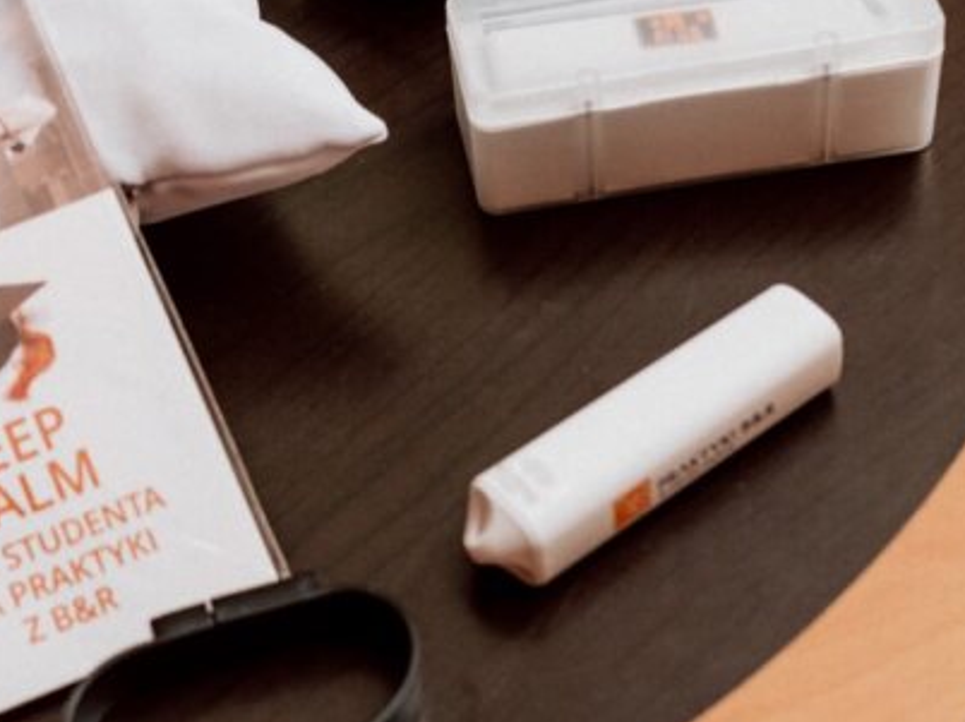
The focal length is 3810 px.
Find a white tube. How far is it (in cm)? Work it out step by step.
Pixel: (649, 435)
Edge pixels: (471, 555), (829, 317)
Size in the image = sqrt((829 - 471)^2 + (555 - 317)^2) = 430 px
True size ≈ 10.2 cm
Depth = focal length * true size / size in the image = 3810 * 10.2 / 430 = 90.4 cm
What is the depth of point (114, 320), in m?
0.92
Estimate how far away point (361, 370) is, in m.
0.95
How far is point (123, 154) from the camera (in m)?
0.94
